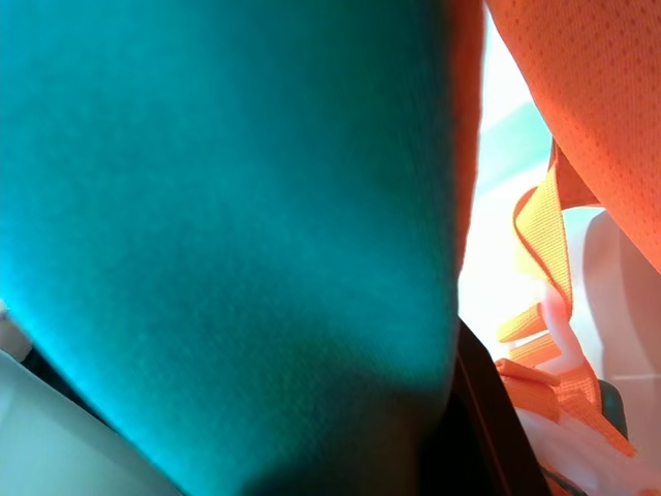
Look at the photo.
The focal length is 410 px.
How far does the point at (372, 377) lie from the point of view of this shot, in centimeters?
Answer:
5.8 cm
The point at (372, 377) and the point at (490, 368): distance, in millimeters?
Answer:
22 mm
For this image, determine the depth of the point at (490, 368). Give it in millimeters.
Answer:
67 mm
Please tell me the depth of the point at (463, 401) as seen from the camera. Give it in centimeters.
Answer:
6.2 cm
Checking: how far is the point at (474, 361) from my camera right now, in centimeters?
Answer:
6.7 cm
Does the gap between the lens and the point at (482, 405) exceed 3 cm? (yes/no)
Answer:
Yes
